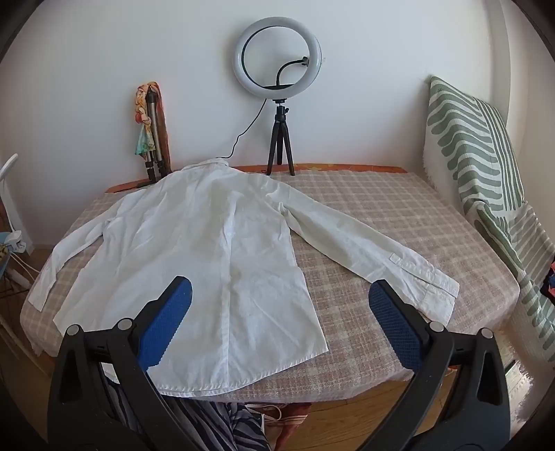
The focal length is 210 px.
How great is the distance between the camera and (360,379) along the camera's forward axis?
0.610 ft

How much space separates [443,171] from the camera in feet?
1.877

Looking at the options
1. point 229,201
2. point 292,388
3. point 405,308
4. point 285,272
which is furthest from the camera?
point 229,201

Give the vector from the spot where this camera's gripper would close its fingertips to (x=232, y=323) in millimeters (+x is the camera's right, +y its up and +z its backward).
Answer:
(-59, -96, -117)

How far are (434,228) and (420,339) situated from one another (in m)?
0.476

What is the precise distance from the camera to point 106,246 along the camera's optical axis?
1.186ft

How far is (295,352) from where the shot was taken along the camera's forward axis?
0.217 metres

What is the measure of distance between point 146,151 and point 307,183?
52.0cm

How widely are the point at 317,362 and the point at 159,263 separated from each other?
0.942 ft

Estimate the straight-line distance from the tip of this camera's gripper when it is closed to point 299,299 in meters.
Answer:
0.168

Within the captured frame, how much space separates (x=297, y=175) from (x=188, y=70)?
47.9 cm

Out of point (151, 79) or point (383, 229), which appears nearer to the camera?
point (383, 229)

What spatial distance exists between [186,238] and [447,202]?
72.2 cm

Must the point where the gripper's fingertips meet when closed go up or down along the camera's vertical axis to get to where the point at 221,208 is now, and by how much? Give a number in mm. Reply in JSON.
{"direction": "up", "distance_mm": 60}

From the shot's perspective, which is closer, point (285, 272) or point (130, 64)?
point (285, 272)

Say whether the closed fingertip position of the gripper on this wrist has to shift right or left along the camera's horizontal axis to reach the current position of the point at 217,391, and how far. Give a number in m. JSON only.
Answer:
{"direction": "left", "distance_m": 0.069}

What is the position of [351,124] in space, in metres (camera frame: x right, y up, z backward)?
(0.250, 0.326, -0.650)

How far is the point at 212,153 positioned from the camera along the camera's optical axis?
2.193 feet

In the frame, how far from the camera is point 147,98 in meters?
0.479

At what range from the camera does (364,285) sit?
298 mm

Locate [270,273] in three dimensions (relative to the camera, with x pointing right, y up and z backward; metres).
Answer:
(-0.011, -0.079, -0.307)

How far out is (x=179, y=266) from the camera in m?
0.320

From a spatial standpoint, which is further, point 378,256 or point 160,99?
point 160,99

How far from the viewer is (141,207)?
1.568 ft

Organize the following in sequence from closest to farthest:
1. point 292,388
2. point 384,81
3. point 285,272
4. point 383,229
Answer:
point 292,388, point 285,272, point 383,229, point 384,81

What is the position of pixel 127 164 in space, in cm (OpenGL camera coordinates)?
(-56.3, 20.5, -63.7)

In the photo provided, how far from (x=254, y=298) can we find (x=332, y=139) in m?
0.594
